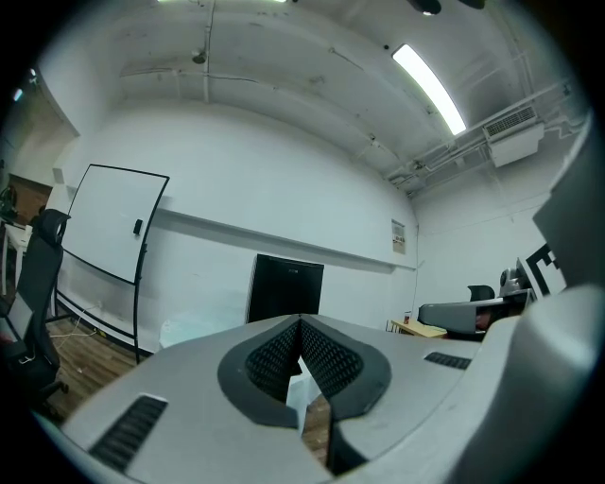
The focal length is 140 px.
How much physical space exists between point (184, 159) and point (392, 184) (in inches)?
126.84

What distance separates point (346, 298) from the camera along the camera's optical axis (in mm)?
1693

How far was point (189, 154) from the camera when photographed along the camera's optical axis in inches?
42.49

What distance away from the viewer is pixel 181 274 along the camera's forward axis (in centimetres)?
105.6

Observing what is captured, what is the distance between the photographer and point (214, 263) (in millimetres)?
1191

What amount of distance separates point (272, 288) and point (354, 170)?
203.4cm

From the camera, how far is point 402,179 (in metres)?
2.201

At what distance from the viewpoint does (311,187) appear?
61.87 inches

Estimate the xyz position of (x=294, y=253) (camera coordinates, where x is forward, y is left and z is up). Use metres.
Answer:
(1.517, 0.076, -0.124)

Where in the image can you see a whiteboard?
(109, 222)

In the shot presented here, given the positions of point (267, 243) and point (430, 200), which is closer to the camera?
point (267, 243)

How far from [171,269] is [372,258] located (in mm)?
2286

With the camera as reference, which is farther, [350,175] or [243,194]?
[350,175]

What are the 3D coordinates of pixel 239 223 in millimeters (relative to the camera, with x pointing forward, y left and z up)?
(1205, 551, 167)

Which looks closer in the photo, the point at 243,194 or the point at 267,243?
the point at 243,194

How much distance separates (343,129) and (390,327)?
308.0 cm

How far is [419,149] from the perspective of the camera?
163.4cm

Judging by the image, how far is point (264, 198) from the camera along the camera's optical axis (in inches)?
52.29
